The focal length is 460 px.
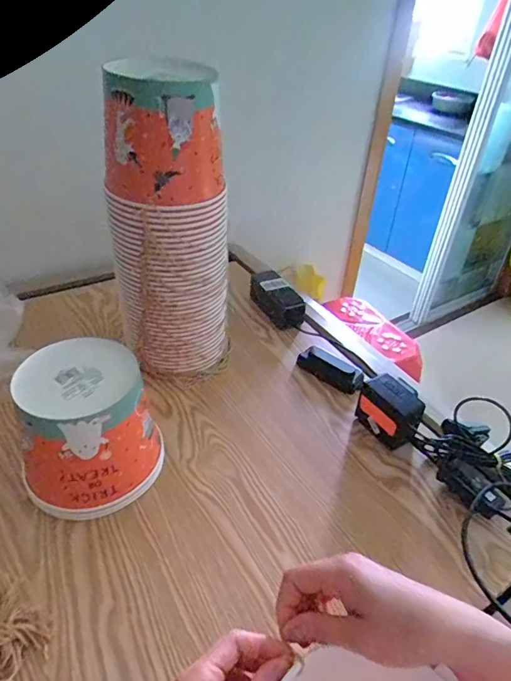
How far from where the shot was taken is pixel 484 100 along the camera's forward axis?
2.104 meters

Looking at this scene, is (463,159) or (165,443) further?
(463,159)

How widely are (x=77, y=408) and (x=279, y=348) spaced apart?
0.400 m

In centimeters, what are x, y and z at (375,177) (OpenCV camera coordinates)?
(39.2, -53.3, 150.1)

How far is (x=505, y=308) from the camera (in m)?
2.321

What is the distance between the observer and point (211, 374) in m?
0.732

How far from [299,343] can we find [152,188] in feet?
1.226

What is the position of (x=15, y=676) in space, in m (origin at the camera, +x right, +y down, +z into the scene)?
(-0.208, 0.291, 0.397)

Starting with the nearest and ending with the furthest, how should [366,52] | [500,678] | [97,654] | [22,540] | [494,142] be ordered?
[500,678]
[97,654]
[22,540]
[366,52]
[494,142]

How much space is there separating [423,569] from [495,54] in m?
2.150

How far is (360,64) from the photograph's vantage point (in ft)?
4.177

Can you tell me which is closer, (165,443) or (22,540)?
(22,540)

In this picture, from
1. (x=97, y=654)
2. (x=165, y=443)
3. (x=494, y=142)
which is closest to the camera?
(x=97, y=654)

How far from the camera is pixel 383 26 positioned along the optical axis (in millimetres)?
1220

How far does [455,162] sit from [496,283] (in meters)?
0.634

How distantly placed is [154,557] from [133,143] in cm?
46.1

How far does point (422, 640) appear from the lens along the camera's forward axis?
0.990 ft

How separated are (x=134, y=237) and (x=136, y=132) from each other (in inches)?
5.06

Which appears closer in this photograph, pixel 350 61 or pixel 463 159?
pixel 350 61

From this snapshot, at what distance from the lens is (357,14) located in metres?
1.229

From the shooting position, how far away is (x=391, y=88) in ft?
4.226

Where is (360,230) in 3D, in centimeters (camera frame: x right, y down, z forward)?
(36.6, -38.4, 159.6)

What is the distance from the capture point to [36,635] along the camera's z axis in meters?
0.420
